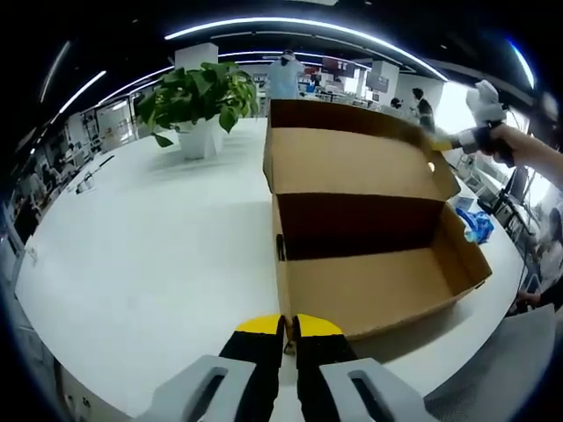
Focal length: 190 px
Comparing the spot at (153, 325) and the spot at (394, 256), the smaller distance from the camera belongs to the spot at (153, 325).
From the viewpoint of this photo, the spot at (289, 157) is 23.0cm away.
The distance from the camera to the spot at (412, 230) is 25.4cm.
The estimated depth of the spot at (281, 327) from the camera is 9.1cm.
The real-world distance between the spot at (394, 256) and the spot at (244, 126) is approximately 82.1cm.
